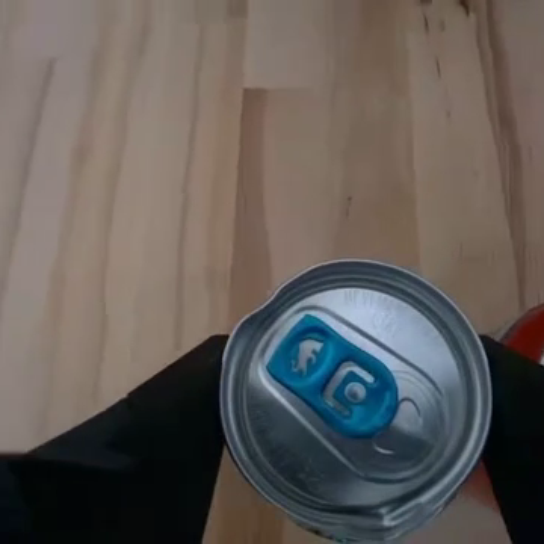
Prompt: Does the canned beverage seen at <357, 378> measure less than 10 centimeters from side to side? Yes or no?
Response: Yes

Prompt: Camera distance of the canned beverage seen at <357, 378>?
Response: Looks like 89 millimeters.

